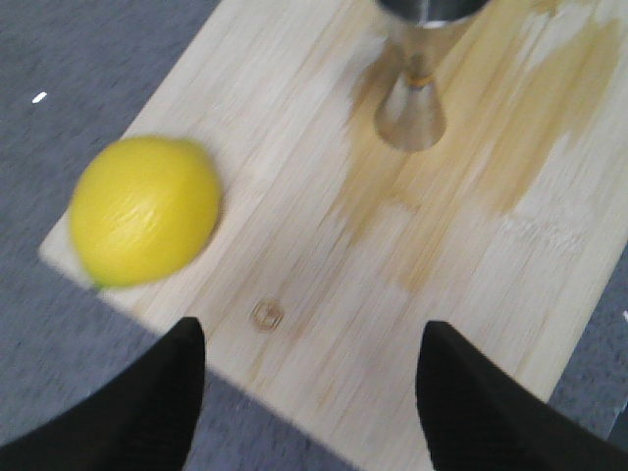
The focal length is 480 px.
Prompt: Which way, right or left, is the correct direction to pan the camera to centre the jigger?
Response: Right

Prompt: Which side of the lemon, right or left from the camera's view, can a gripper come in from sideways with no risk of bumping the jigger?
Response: Left

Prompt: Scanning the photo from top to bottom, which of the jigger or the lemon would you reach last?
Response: The lemon

